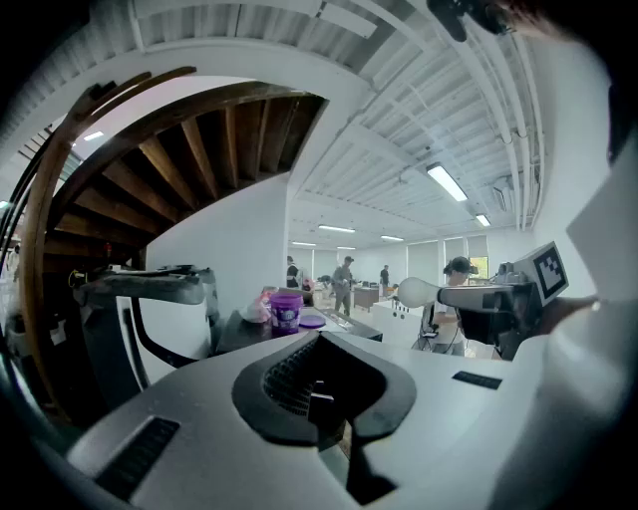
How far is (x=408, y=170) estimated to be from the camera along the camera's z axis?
1636mm

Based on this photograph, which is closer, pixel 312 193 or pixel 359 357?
pixel 359 357

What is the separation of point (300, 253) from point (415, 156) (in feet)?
12.121

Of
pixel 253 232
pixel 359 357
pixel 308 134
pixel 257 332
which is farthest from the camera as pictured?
pixel 253 232

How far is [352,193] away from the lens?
285.3cm

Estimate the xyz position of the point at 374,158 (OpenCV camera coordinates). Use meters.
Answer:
(0.774, -1.338, 1.769)

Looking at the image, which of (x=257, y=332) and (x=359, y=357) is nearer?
(x=359, y=357)

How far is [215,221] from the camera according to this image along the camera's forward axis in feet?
5.306

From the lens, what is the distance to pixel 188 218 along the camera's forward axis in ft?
4.809

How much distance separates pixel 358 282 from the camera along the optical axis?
513.1 centimetres

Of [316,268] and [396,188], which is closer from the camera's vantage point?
[396,188]

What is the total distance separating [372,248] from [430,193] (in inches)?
123.32

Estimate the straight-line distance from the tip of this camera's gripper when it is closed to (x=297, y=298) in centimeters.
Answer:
63.3

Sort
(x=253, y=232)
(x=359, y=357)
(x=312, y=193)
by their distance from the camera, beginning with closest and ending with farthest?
(x=359, y=357) < (x=253, y=232) < (x=312, y=193)

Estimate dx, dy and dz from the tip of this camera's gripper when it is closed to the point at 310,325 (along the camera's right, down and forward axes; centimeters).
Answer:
(-4.3, 30.7, 64.7)

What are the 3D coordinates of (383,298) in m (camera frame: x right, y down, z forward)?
(2.262, 1.414, 4.844)

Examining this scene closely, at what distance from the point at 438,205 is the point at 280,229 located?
3.457 metres

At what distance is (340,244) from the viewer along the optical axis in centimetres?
496.6

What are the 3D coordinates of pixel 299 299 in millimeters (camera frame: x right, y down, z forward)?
(-86, 206, 719)

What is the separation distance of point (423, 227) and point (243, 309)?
558.5 cm

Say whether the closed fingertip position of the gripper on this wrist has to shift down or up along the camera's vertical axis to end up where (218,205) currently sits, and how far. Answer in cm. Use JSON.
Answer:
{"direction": "up", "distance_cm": 69.2}

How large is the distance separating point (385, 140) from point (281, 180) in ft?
4.725

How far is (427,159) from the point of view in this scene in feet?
4.880

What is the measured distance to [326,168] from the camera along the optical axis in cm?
208.2

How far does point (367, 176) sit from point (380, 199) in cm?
93.7

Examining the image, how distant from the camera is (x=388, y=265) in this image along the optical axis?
5.481 m

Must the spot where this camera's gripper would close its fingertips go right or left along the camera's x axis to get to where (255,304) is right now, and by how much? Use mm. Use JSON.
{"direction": "left", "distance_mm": 348}
